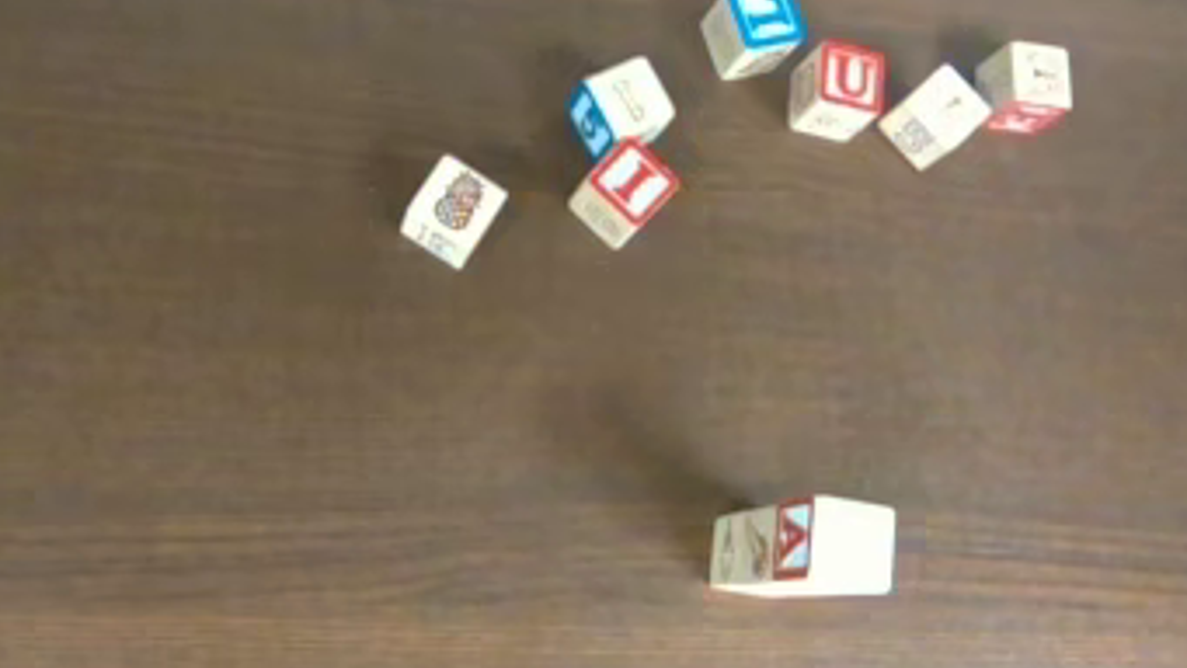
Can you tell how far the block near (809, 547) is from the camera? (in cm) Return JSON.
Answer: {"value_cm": 39.2}
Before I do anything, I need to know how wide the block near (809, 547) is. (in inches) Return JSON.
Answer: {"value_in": 1.3}
